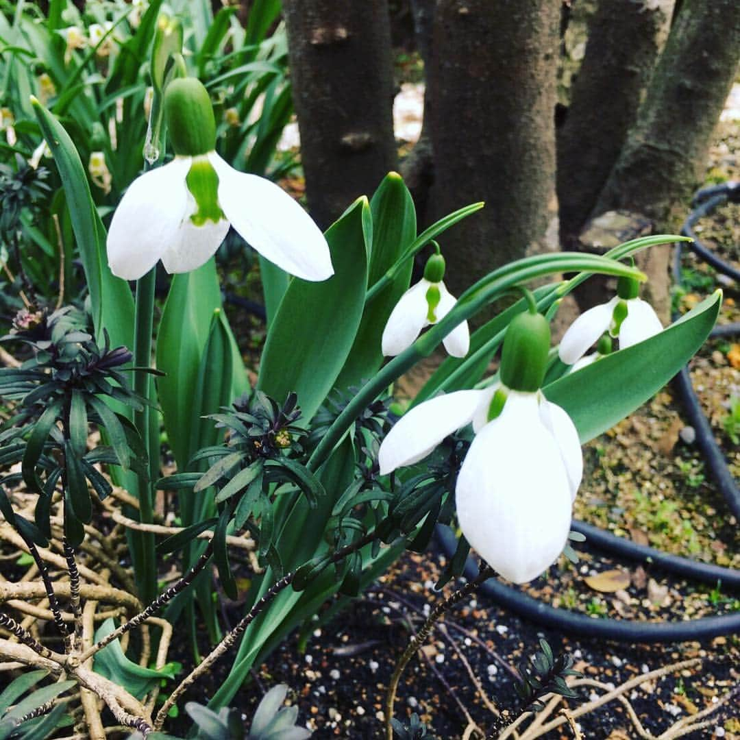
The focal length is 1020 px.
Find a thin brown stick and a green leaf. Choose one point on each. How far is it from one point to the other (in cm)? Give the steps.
Thin brown stick: at (155, 603), depth ≈ 21.5 cm
Green leaf: at (90, 237), depth ≈ 21.9 cm
Gap in the image plane ≈ 7.9 cm
Depth gap = 21.9 − 21.5 = 0.4 cm
Distance = √(gap in the image plane² + depth gap²) = √(7.9² + 0.4²) = 7.9 cm
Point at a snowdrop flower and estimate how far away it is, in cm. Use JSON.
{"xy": [505, 458], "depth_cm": 15.2}
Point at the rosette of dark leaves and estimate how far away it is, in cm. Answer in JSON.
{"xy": [249, 477], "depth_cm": 19.1}
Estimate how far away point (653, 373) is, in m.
0.229
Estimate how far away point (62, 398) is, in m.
0.187
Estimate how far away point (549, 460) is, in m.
0.153
